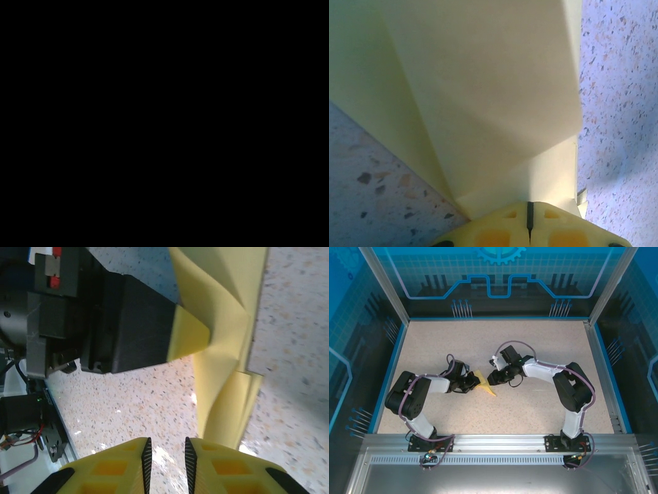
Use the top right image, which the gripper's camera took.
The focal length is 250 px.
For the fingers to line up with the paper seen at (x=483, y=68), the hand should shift 0.012 meters left.
